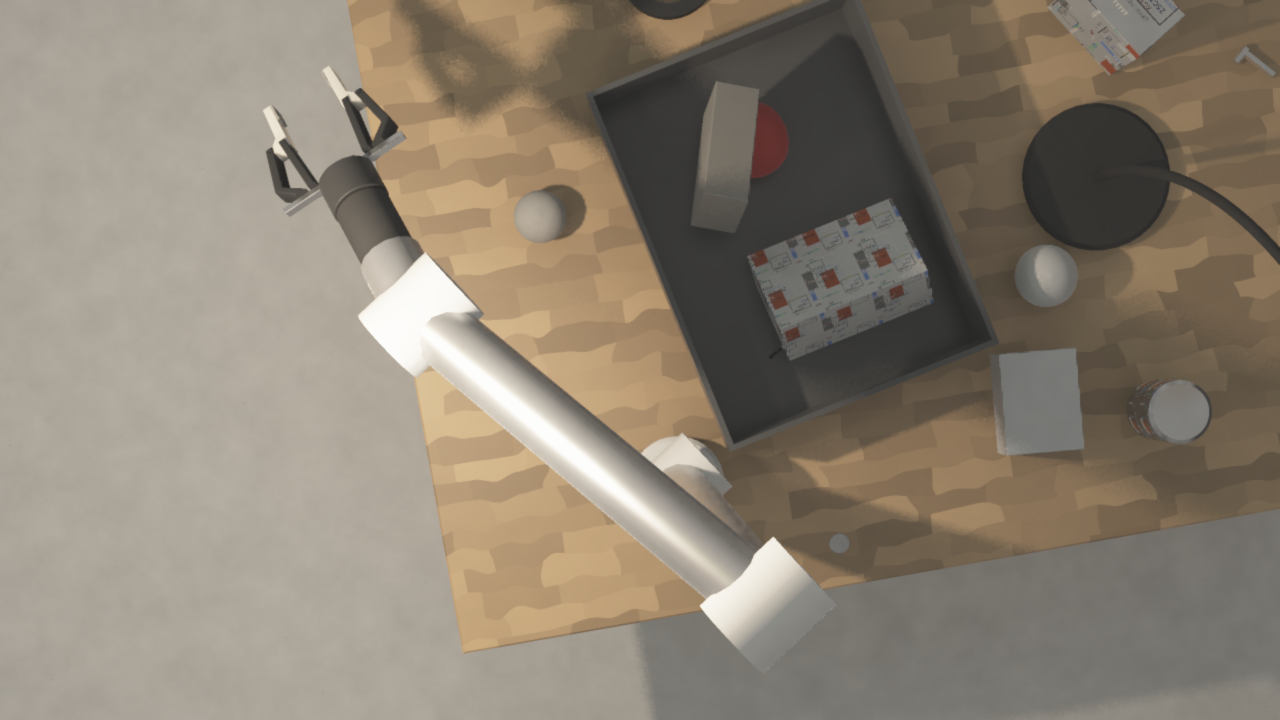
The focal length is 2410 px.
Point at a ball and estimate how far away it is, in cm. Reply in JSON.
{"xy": [540, 216], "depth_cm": 255.6}
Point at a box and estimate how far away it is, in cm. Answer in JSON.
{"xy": [1036, 401], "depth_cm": 254.4}
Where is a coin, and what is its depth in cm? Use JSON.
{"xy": [839, 543], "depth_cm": 261.1}
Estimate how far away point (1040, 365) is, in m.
2.544
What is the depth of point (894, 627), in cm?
321.8
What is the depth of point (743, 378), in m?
2.610
